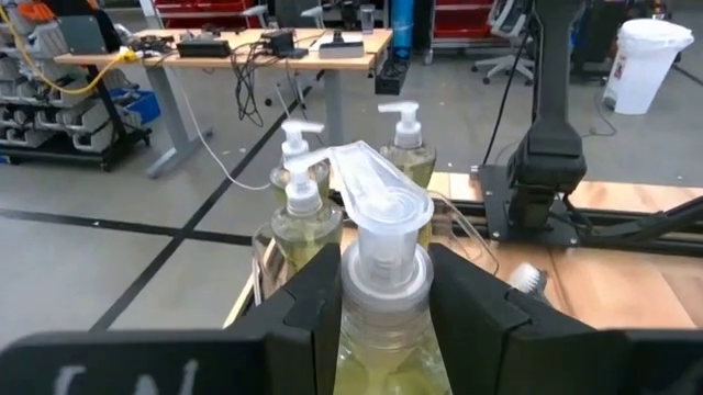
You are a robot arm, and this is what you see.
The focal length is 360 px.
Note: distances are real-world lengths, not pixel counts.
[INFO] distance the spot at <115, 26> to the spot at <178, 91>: 0.54 m.
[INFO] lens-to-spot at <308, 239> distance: 0.29 m.
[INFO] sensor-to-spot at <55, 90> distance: 2.15 m.
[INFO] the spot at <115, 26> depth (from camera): 2.04 m.
